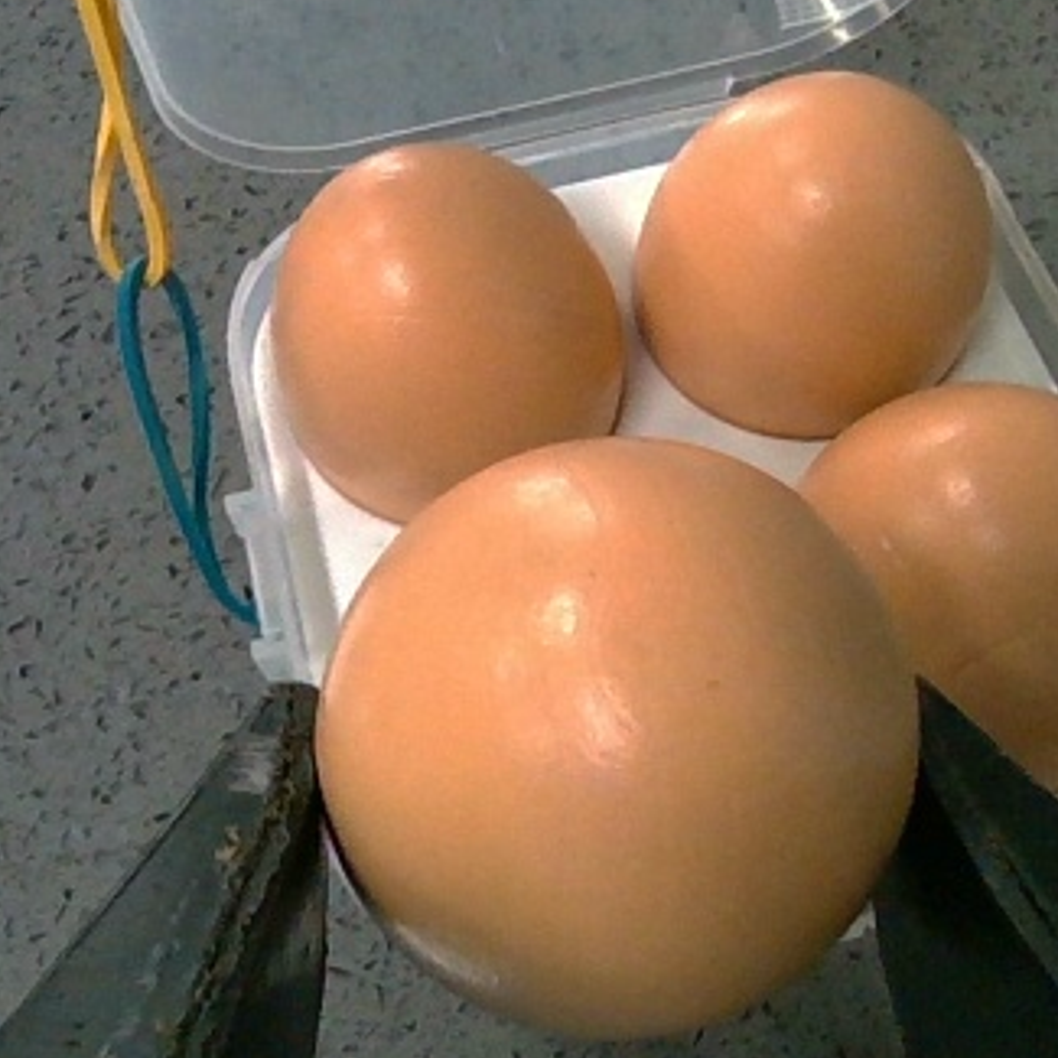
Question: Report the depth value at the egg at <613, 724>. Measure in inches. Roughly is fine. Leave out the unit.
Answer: 3

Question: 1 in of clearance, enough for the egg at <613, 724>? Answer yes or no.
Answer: no

